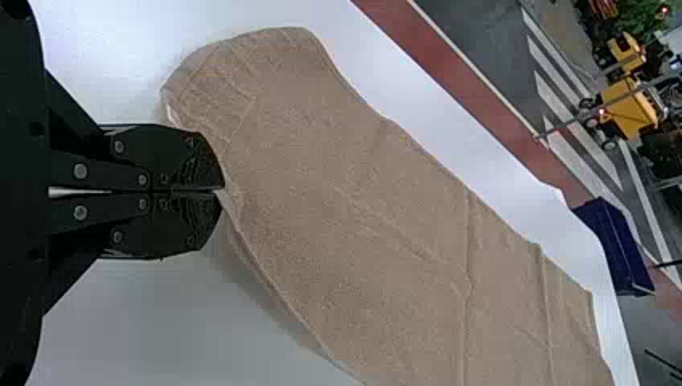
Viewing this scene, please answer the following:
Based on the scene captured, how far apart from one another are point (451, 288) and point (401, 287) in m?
0.088

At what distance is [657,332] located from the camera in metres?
3.649

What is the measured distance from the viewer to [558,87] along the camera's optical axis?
504.4cm

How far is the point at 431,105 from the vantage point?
583 mm

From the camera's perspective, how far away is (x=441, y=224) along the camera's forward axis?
0.468 metres

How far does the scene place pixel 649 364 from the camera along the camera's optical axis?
10.357ft

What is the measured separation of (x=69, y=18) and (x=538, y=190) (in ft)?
2.598

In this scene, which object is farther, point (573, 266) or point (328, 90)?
point (573, 266)

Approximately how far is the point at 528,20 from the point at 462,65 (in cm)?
365.1

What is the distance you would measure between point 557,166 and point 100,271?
4113 millimetres

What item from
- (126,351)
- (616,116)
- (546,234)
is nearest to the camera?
(126,351)

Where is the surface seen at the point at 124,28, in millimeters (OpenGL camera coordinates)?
(-184, 139, -293)

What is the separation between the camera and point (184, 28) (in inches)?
13.01

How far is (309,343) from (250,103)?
0.750 ft

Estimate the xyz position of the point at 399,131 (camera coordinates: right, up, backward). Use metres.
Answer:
(0.082, 0.085, -0.491)

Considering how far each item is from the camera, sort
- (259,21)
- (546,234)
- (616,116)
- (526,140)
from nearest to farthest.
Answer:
(259,21), (546,234), (526,140), (616,116)

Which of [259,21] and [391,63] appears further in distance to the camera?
[391,63]

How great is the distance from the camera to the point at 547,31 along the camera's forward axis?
6.201 meters

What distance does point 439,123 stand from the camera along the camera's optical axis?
577mm

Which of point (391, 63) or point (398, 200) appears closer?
point (398, 200)

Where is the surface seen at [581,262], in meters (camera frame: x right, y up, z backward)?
(0.506, -0.151, -0.727)

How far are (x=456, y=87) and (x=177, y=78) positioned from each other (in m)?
2.750

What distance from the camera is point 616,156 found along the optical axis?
5.759m
